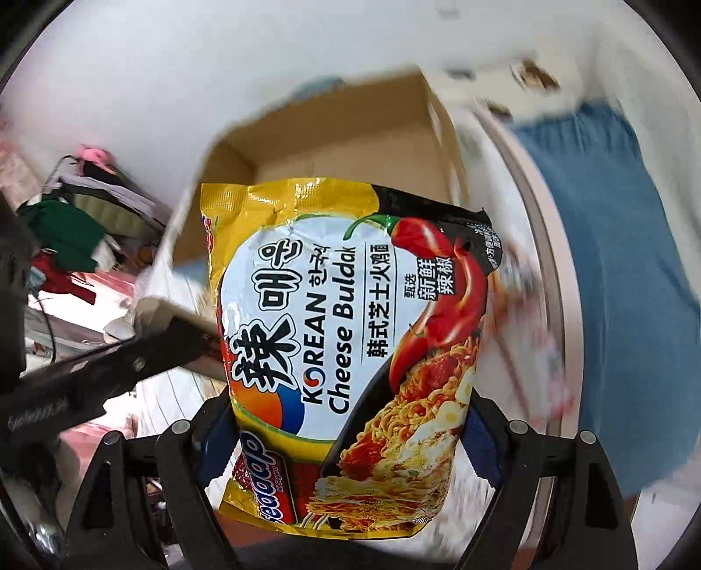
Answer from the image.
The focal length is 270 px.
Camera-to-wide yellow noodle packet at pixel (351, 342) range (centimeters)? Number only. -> 8.2
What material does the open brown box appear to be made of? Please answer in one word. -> Cardboard
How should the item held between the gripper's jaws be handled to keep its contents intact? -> It should be held with gentle, even pressure so that the contents are not crushed and the wrapper does not tear.
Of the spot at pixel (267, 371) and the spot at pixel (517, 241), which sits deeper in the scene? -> spot at pixel (517, 241)
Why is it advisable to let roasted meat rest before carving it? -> Resting allows the juices to redistribute, so that less liquid is lost when the meat is carved.
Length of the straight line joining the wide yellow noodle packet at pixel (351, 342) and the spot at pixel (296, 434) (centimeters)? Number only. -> 3.8
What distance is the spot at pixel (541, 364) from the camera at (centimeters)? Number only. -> 24.5
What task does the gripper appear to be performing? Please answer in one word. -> Grasping
